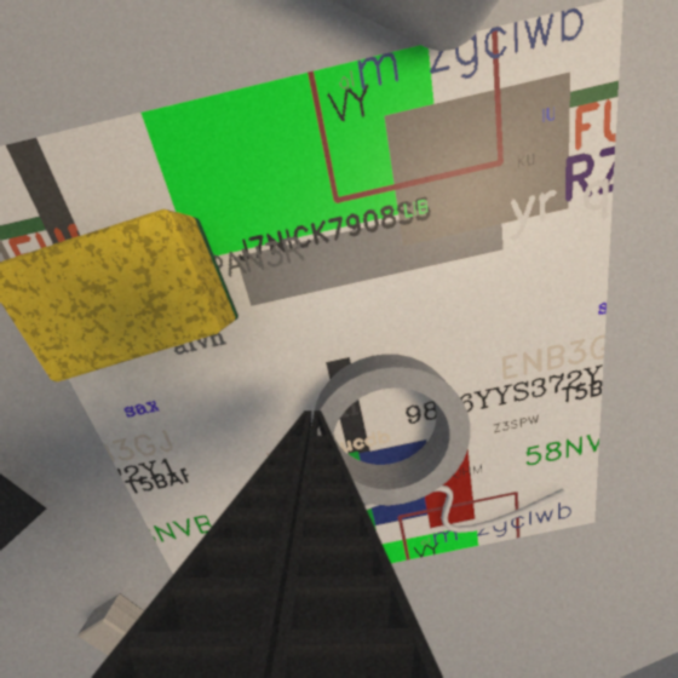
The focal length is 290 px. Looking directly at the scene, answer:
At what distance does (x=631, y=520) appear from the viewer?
0.821 feet

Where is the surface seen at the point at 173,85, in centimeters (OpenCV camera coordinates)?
(-8.6, -13.2, 15.0)

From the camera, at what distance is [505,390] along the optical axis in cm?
20.6

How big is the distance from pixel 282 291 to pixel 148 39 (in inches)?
5.47

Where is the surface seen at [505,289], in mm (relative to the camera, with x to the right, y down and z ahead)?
(107, -31, 185)

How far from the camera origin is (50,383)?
7.61 inches

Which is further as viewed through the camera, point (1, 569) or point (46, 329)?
point (1, 569)

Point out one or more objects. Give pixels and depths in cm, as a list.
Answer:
- sponge (116, 293): 14.1 cm
- block (110, 622): 23.3 cm

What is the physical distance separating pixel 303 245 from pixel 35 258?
128 mm

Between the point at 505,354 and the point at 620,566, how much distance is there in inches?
10.06

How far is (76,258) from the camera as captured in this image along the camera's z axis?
13.6 centimetres

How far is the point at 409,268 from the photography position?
0.179m

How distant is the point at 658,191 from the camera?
0.574ft

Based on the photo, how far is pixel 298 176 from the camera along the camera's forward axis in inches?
6.37

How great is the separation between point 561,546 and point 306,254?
32.9 cm

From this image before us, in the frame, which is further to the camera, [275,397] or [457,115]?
[275,397]

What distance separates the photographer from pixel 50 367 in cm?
15.0

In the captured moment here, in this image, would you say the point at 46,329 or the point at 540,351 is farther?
the point at 540,351
